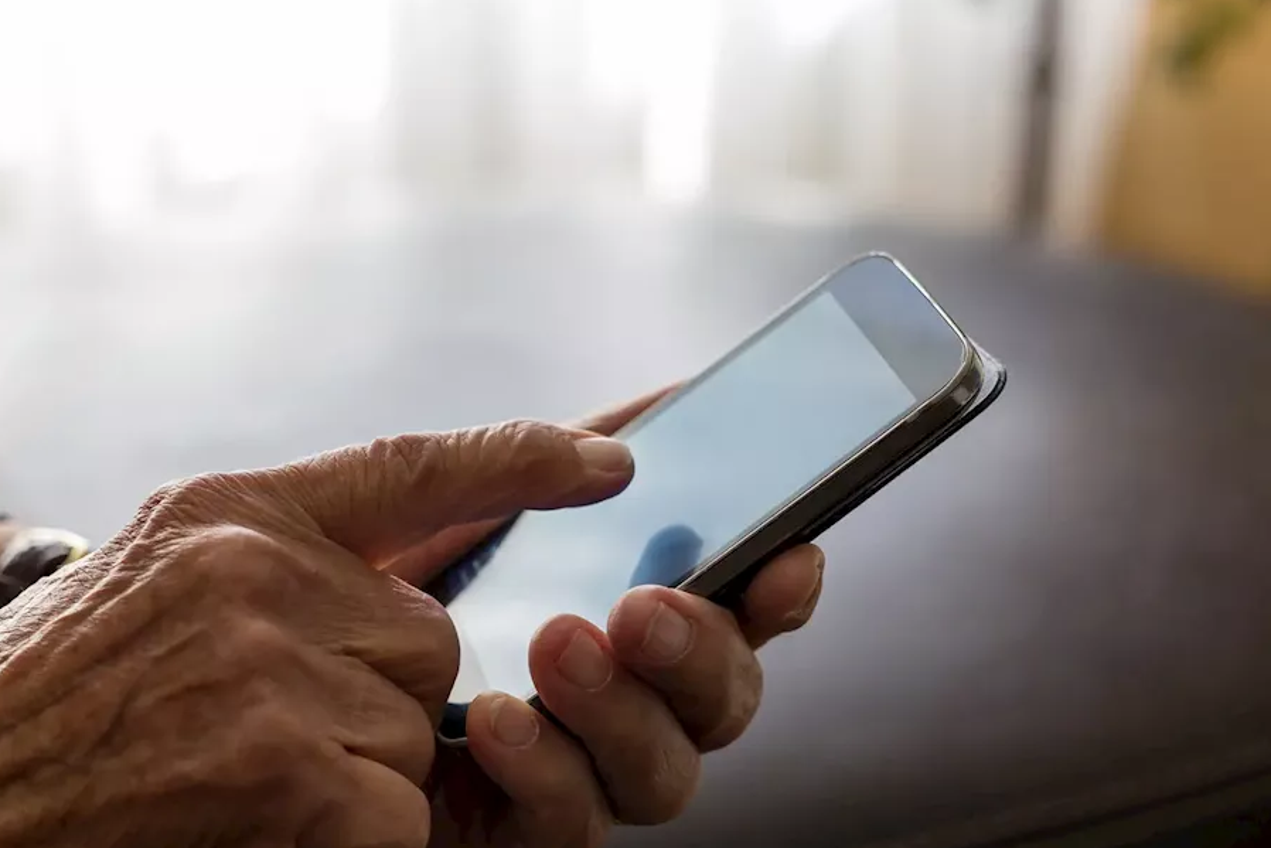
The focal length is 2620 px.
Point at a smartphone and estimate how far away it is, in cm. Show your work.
Location: (731, 467)
Opposite edges: (442, 724), (947, 320)
Apparent span = √((947 - 442)² + (724 - 320)²) = 647 px
Physical span ≈ 13.0 cm
Depth = focal length · physical span / apparent span = 2620 · 13.0 / 647 = 52.6 cm
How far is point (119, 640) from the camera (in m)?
0.450
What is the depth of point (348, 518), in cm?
47.9
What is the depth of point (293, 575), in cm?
46.3
